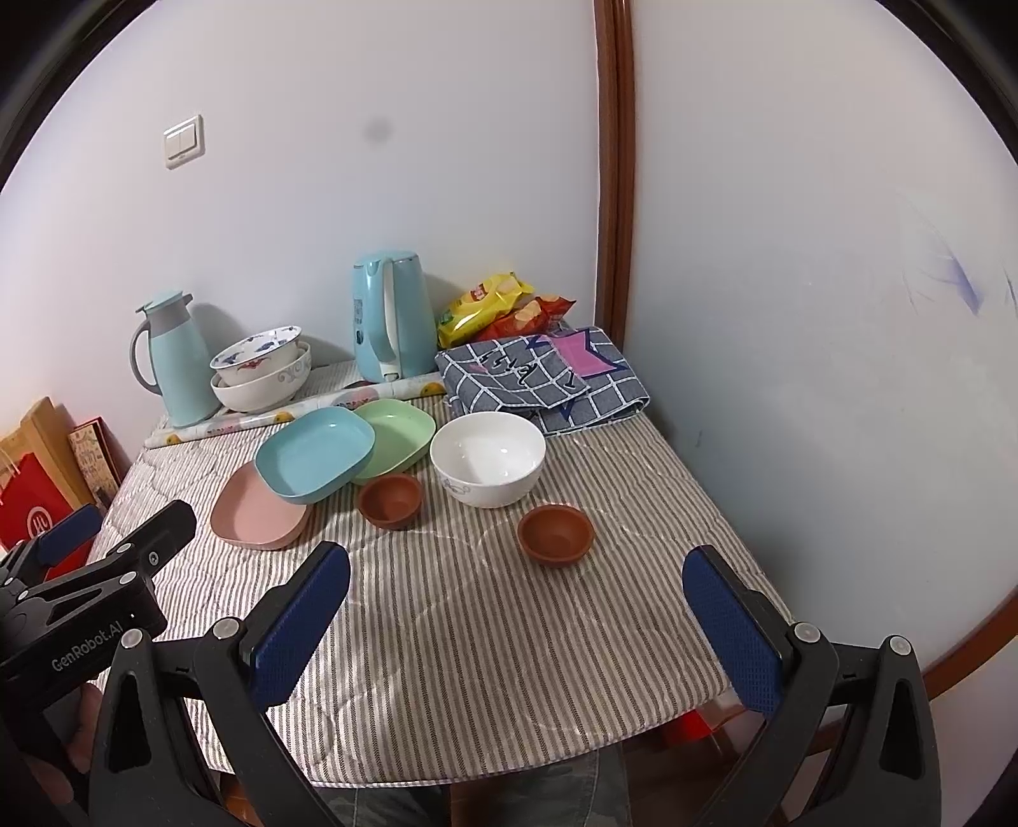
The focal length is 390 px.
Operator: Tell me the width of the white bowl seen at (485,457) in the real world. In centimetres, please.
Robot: 11.8 cm
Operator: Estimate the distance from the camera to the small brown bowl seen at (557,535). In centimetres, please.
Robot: 37.8 cm
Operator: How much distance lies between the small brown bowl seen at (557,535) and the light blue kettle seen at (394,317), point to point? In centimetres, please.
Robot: 39.6 cm
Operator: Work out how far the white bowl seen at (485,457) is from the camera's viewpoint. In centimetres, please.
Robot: 45.2 cm
